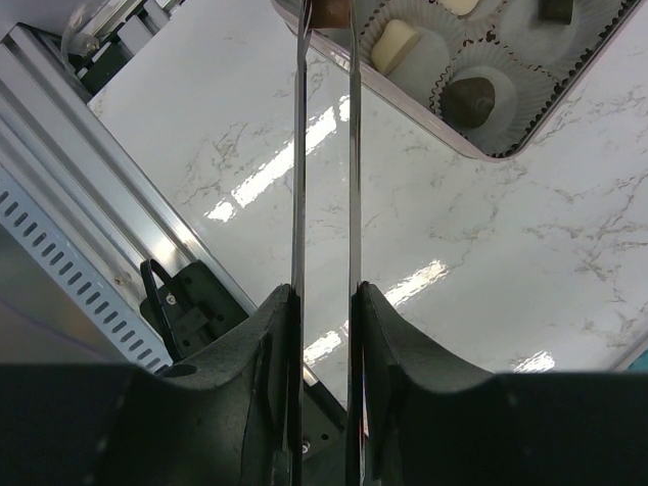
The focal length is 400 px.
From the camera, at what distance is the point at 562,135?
28.0 cm

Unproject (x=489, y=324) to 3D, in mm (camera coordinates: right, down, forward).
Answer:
(133, 65, 319)

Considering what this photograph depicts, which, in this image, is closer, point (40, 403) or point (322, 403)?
point (40, 403)

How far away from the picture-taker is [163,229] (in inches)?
12.91

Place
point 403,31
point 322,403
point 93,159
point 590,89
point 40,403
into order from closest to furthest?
1. point 40,403
2. point 403,31
3. point 590,89
4. point 93,159
5. point 322,403

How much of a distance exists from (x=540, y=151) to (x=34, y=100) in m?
0.384

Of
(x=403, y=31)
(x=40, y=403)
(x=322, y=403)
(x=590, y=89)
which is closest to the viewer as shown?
(x=40, y=403)

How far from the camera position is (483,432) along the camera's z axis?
1.59 inches

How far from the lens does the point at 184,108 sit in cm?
30.3

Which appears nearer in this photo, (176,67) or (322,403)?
(176,67)

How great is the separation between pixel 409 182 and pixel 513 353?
0.543ft

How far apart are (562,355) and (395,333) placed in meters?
0.292

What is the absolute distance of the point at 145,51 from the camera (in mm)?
296

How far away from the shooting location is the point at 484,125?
0.881 feet

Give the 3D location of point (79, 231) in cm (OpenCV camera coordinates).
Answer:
(-20.3, -1.0, 33.3)

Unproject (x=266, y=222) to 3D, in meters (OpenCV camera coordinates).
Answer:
(-0.045, -0.016, 0.318)

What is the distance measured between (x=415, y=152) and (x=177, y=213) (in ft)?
0.631

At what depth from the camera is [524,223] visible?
0.297 m

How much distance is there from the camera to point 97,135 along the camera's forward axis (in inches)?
12.37

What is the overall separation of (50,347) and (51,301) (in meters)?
0.047

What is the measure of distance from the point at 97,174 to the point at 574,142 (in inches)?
14.27

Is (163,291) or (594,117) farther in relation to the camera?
(163,291)

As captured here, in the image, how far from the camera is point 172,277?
0.333m
